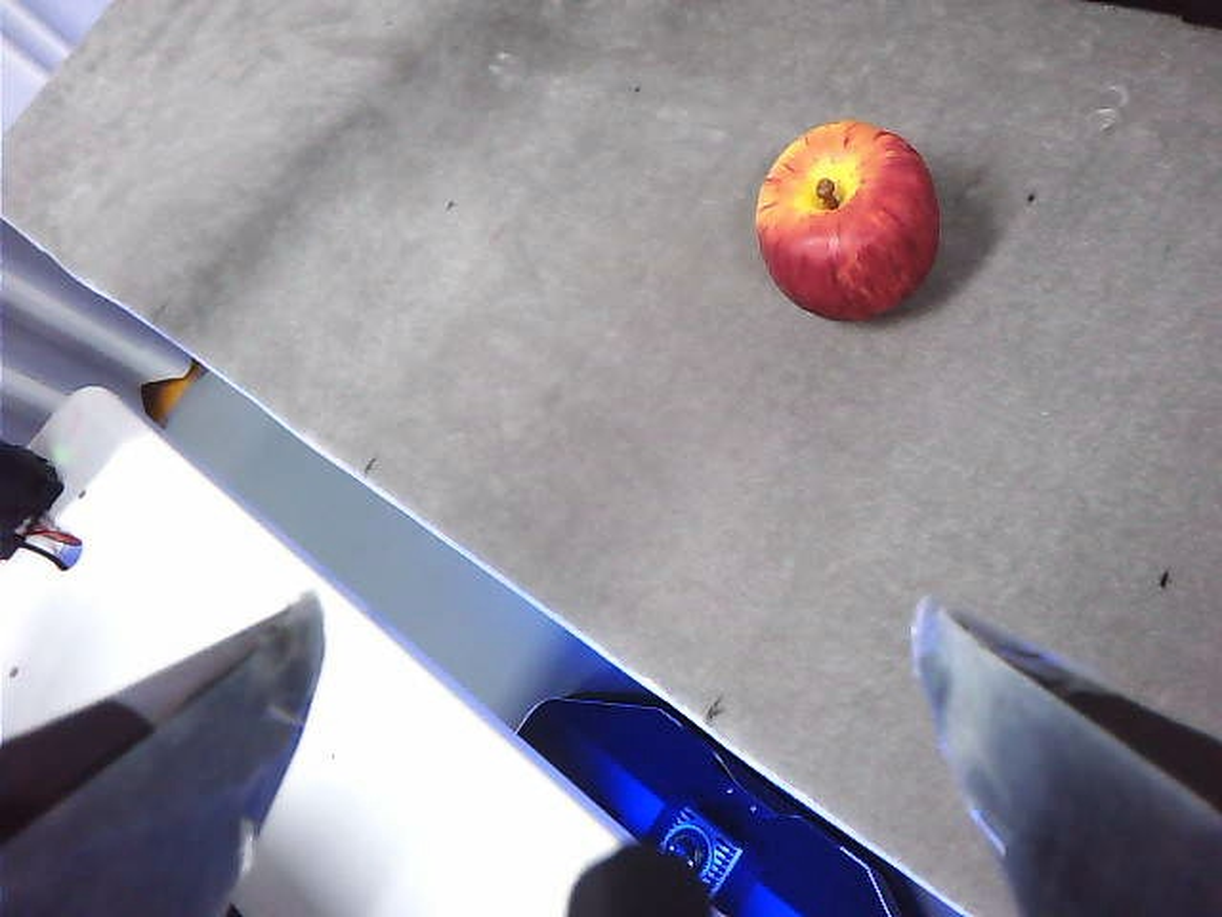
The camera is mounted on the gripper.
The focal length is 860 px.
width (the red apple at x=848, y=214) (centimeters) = 6.8
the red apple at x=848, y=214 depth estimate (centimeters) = 32.1
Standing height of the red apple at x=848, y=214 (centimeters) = 6.6
